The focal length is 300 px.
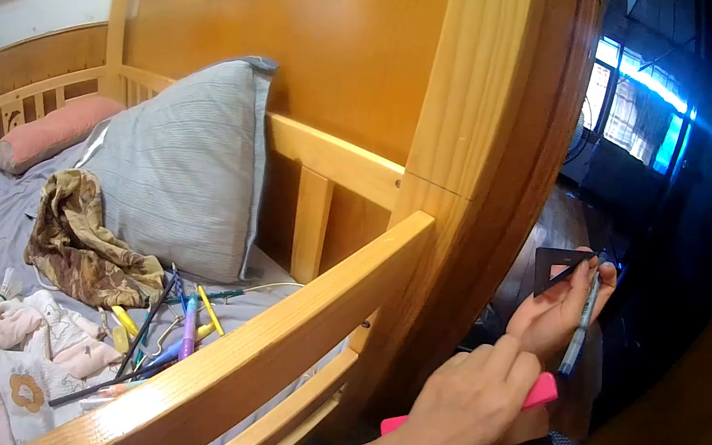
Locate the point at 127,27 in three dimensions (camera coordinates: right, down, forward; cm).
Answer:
(-135.4, -116.1, 108.9)

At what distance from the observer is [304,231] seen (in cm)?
50.7

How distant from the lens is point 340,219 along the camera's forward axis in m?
0.504

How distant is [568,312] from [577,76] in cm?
24.7

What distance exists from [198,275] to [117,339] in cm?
18.6

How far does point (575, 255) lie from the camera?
0.208m

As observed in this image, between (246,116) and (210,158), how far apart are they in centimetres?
9.0

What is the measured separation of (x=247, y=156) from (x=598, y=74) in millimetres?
4961

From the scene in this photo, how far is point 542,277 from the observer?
212mm

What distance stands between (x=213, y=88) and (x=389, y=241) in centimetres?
41.2

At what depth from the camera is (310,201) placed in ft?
1.563

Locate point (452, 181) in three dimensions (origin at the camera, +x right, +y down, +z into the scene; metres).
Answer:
(0.083, -0.035, 0.247)

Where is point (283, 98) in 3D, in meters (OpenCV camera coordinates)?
(-0.141, -0.242, 0.539)

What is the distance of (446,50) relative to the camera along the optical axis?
0.207 m

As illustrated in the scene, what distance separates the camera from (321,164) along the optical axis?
1.423ft

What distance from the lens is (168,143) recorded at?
1.424 ft

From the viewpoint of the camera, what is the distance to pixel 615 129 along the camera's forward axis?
2.285 m
